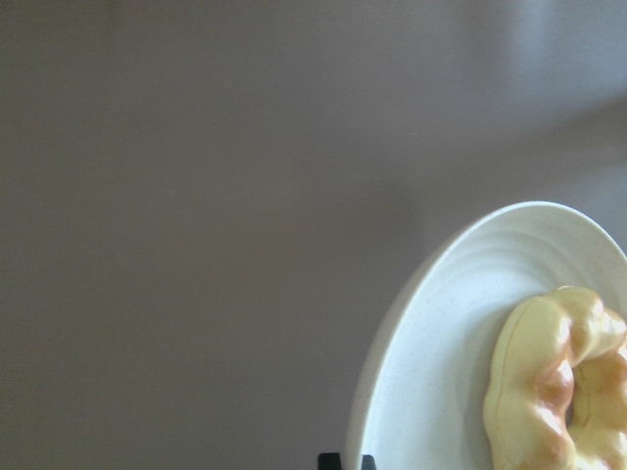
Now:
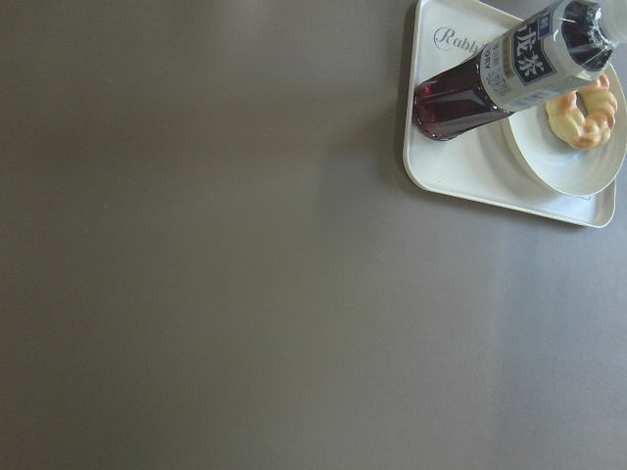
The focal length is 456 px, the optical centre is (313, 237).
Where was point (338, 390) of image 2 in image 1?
out of view
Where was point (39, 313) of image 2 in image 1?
hidden
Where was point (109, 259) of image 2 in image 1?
hidden
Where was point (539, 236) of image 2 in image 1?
out of view
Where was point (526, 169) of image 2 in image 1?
out of view
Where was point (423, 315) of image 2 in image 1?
out of view
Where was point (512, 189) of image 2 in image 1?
out of view
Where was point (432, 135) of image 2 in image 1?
out of view
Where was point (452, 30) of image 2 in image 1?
out of view
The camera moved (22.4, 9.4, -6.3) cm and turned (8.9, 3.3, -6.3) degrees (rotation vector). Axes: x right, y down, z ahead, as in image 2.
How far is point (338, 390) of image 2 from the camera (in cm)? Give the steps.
Same point in image 1: out of view, so can't triangulate
Depth: about 41.8 cm
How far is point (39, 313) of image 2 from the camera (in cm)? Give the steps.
Same point in image 1: hidden, so can't triangulate
Depth: about 33.9 cm
